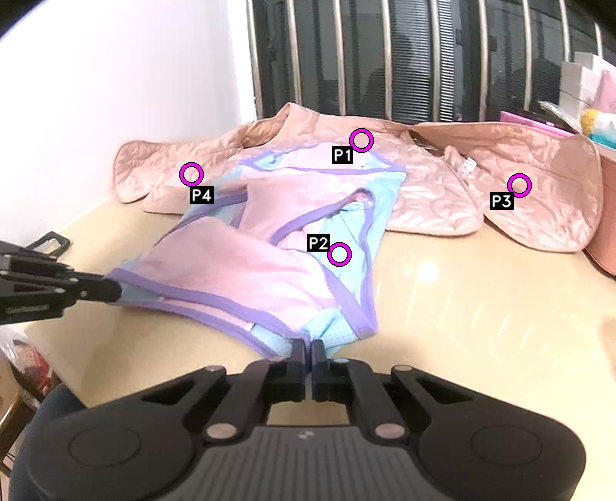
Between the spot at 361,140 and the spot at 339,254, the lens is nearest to the spot at 339,254.
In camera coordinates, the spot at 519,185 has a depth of 14.4 inches.
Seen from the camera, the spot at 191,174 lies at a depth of 18.8 inches.
